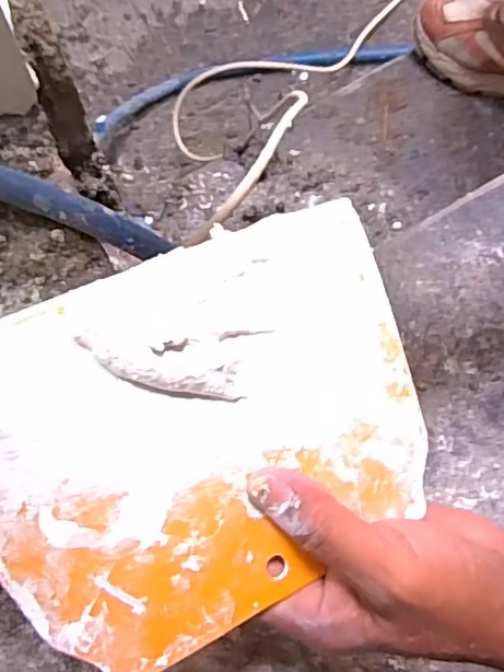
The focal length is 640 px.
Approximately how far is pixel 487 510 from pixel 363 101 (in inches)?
22.53

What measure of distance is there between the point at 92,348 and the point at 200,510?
3.05 inches

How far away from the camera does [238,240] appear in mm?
286

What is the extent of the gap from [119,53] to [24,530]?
1.068 m

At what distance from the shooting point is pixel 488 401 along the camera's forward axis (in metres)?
0.498

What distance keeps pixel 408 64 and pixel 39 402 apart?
2.583 feet

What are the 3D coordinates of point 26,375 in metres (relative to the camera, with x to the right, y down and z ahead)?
(-0.087, 0.016, 0.240)

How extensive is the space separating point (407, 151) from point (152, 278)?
0.641 m

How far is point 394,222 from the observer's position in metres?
0.788

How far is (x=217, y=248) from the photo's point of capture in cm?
28.1

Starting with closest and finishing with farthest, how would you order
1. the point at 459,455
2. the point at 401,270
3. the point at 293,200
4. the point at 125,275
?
1. the point at 125,275
2. the point at 459,455
3. the point at 401,270
4. the point at 293,200

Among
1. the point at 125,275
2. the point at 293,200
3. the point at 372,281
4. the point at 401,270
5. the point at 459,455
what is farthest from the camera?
the point at 293,200

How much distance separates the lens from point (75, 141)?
50.6cm

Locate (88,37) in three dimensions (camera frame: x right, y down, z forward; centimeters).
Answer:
(-28.6, -50.6, 114.8)

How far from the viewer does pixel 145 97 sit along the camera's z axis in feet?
3.538

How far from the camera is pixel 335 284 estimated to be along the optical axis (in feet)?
0.969

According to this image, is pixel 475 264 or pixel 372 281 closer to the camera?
pixel 372 281

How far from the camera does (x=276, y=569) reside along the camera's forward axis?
0.256m

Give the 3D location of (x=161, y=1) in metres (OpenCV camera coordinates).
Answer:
(-0.163, -0.576, 1.181)

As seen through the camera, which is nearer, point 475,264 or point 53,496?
point 53,496

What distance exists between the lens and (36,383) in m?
0.240

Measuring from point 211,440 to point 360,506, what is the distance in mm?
72

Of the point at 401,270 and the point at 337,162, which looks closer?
the point at 401,270
